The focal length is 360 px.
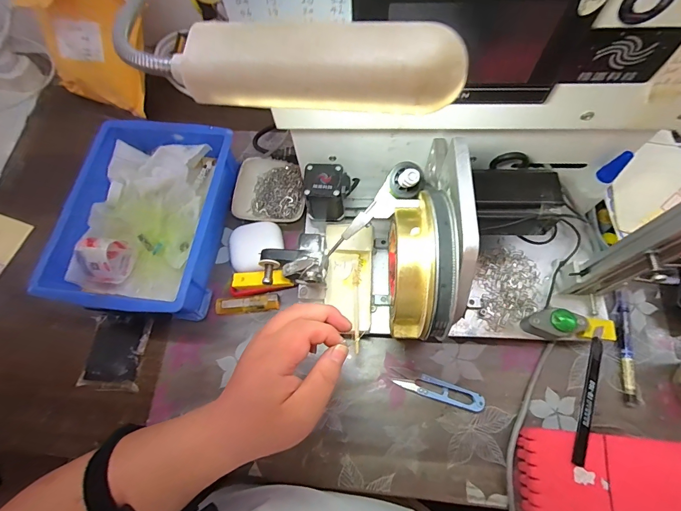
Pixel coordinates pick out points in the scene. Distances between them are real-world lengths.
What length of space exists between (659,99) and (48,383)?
655mm

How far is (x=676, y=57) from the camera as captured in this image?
0.745ft

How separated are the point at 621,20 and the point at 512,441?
36.7cm

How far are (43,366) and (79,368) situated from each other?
4.9 centimetres

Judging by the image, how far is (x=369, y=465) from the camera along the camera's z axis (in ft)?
1.248

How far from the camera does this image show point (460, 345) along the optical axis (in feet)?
1.384

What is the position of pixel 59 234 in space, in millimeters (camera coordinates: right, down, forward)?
(-324, -24, 416)

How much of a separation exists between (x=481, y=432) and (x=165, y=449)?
1.009ft

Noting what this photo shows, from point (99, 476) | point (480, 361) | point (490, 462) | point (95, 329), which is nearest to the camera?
point (99, 476)

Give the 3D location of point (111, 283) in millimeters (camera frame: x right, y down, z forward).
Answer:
(-286, 35, 451)

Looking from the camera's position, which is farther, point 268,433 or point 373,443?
point 373,443

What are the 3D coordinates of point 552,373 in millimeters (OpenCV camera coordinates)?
(235, 131, 402)

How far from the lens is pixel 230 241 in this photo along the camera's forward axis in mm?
469

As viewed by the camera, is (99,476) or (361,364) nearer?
(99,476)

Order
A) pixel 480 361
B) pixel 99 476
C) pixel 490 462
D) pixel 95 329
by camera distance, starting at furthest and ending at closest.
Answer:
1. pixel 95 329
2. pixel 480 361
3. pixel 490 462
4. pixel 99 476

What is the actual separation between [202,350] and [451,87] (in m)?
0.432

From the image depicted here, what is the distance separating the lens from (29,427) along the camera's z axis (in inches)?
16.42

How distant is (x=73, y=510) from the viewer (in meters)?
0.273

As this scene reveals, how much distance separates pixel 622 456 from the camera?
1.148ft

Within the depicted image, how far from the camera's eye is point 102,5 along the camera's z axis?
0.532 metres

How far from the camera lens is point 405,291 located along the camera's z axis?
0.864 feet

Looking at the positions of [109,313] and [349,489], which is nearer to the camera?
[349,489]

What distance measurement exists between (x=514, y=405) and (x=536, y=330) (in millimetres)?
87
